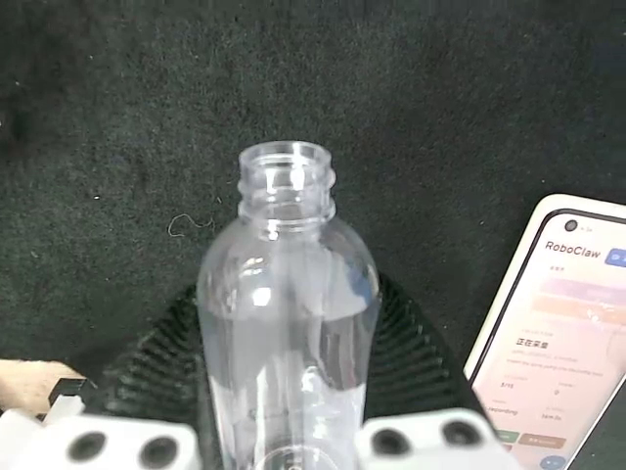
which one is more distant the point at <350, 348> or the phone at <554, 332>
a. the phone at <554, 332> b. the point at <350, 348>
a

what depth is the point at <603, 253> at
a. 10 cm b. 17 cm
b

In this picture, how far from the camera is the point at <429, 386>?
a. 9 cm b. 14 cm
a

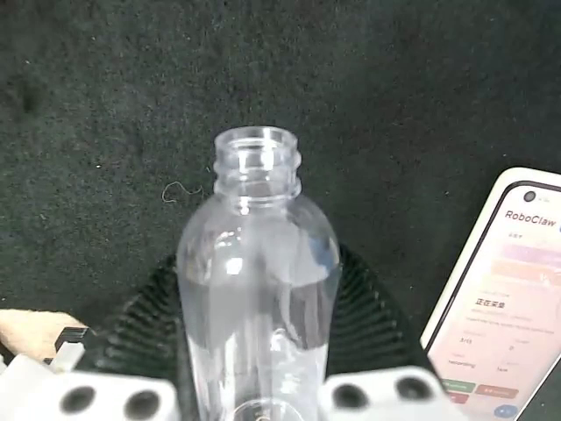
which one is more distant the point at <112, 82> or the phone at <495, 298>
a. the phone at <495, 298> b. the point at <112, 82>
a

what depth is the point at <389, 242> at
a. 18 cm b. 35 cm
a

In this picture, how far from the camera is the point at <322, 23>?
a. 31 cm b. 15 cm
b

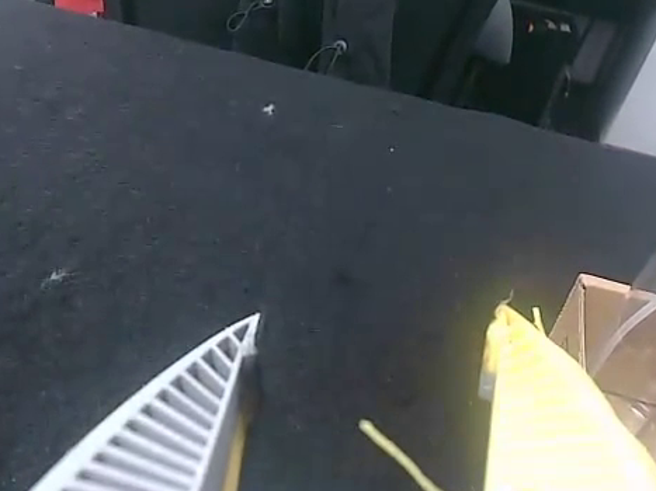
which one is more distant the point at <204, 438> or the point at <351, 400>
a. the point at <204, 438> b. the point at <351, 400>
b

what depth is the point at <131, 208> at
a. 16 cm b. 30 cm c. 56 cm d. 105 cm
b

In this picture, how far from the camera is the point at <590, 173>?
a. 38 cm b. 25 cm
a

